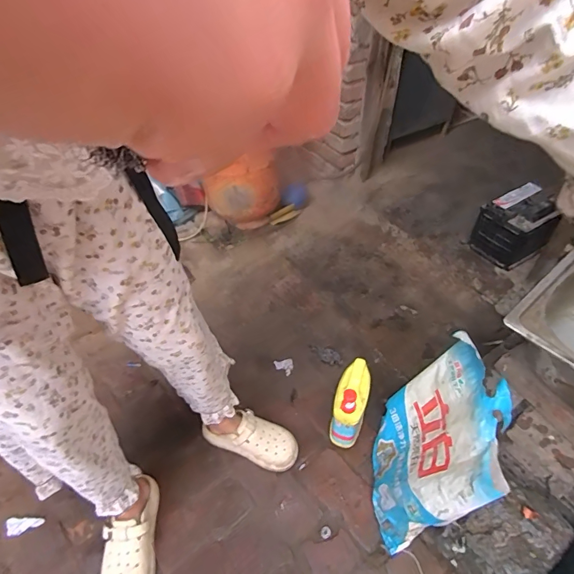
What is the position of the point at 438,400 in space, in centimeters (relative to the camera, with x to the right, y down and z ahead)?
(32.7, 24.4, 87.8)

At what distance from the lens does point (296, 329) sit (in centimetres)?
130.6

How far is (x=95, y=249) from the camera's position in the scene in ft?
1.771

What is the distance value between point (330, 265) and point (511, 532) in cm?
98.7

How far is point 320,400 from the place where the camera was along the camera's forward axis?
1129mm

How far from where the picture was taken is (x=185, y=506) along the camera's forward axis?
93.8 cm

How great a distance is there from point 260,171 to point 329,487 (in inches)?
41.72

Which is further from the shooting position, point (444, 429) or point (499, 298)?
point (499, 298)

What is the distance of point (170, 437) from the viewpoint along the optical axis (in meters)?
1.048

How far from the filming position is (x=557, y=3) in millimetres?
223

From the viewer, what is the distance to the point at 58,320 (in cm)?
57.1

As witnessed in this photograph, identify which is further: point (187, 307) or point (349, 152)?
point (349, 152)

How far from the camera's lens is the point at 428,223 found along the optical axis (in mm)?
1545

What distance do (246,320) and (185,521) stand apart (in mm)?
612

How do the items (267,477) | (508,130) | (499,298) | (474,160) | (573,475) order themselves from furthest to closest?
(474,160), (499,298), (267,477), (573,475), (508,130)

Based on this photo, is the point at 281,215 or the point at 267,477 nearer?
the point at 267,477

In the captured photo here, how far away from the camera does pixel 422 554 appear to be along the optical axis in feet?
2.857

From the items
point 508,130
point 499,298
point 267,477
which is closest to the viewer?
point 508,130

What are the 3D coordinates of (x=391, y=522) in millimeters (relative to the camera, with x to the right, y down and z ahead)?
(223, 501, 866)

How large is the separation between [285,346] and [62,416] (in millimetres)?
754

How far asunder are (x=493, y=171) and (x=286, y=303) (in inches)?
45.32

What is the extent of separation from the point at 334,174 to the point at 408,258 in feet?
1.752

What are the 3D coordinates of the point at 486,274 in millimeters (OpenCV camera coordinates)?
(659, -40, 1343)
